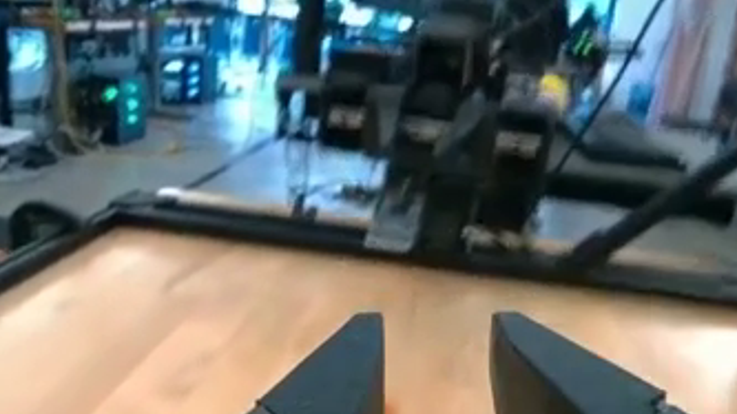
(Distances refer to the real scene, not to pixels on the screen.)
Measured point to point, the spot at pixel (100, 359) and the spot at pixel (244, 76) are 5.20 m apart.
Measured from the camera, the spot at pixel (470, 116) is 0.55 m away.
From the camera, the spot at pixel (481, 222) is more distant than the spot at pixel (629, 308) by 0.13 m.
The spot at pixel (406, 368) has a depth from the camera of 0.55 m.
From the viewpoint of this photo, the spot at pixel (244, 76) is 5.54 m away.
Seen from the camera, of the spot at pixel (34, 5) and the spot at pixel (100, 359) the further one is the spot at pixel (34, 5).
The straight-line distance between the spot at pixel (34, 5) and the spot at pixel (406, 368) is 4.56 m.
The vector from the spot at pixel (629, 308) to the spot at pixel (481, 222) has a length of 0.20 m.
